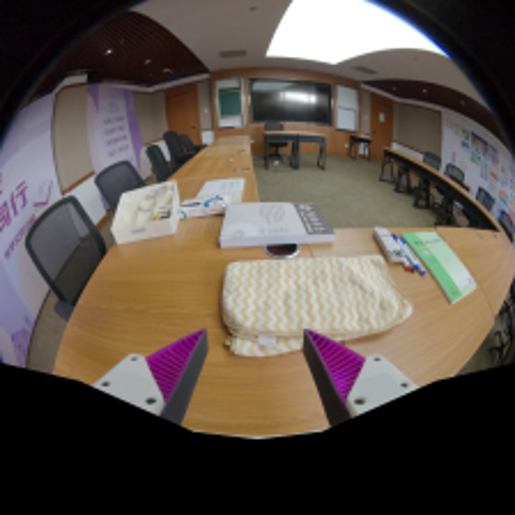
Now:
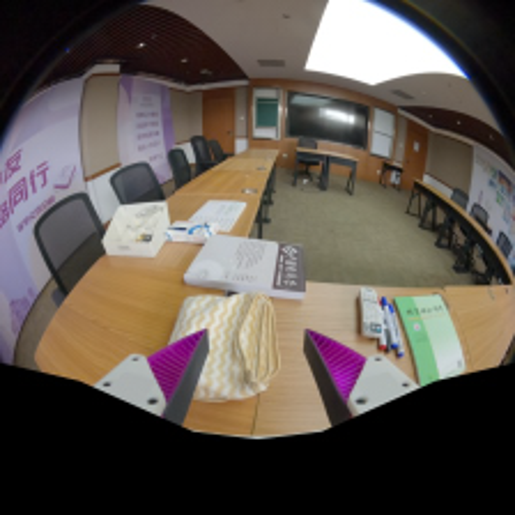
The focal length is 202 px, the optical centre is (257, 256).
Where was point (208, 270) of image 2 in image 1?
[242, 230]
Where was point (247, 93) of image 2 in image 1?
[208, 86]
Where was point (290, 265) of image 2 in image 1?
[312, 217]
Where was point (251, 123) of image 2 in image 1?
[215, 114]
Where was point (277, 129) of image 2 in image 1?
[241, 117]
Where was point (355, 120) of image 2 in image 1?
[317, 99]
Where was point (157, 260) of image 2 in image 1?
[178, 236]
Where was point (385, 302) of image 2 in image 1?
[396, 236]
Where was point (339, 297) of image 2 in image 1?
[359, 237]
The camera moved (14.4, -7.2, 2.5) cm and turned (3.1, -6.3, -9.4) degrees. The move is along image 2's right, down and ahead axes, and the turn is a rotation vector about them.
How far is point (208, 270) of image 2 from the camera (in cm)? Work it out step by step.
Same point in image 1: (242, 230)
Lens distortion: small
Corrected for the turn = (242, 230) rotated by (-3.1, 6.3, 9.4) degrees = (268, 241)
Parallax in x = 268 - 208 = 60 px
Pixels from centre = 268 - 257 = 11 px
Depth = (focal length × move right - pixels from centre × move ahead) / parallax = (202 × 14.4 - 11 × 2.5) / 60 = (2908.8 - 27.5) / 60 = 2881.3 / 60 = 48.0 cm
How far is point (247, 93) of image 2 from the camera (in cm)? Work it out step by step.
Same point in image 1: (208, 86)
Lens distortion: too large to triangulate
Depth ≈ 401.6 cm
